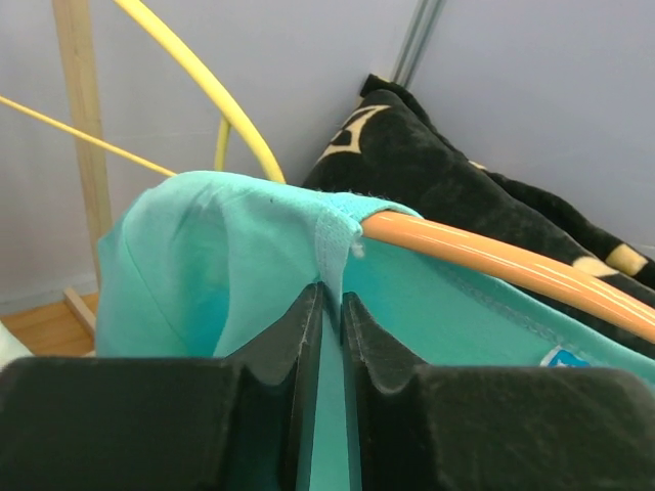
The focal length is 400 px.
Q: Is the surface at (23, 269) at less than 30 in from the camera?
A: Yes
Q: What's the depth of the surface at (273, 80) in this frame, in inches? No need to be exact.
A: The surface at (273, 80) is at a depth of 23 in.
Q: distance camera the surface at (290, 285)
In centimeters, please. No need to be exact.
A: From the viewpoint of this photo, the surface at (290, 285) is 15 cm away.
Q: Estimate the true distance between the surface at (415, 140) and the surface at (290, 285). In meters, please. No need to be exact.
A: From the surface at (415, 140) to the surface at (290, 285) it is 0.46 m.
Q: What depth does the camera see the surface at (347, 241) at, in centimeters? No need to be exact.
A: The z-distance from the camera to the surface at (347, 241) is 12 cm.
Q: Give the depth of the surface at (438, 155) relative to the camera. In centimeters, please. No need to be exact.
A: Measured from the camera, the surface at (438, 155) is 54 cm away.
